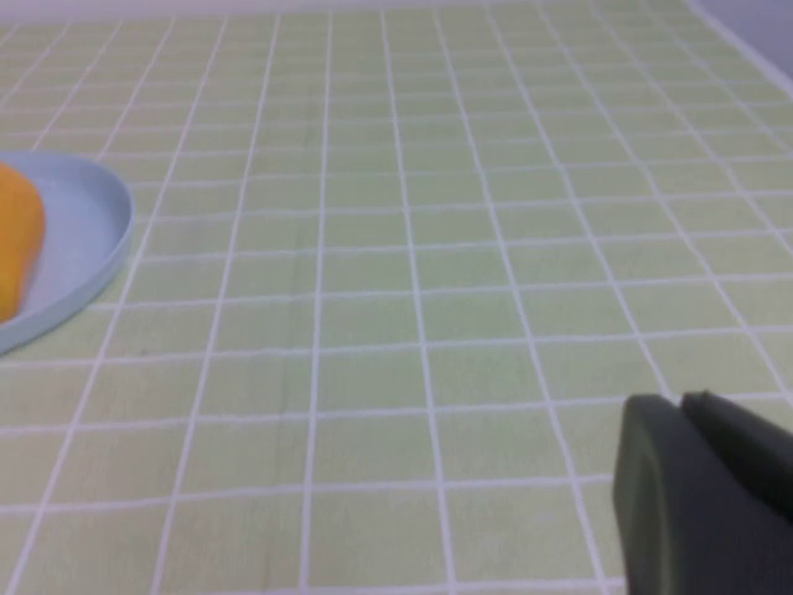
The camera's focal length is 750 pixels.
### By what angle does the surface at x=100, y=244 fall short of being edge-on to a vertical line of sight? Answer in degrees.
86°

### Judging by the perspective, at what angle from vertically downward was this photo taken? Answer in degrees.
51°

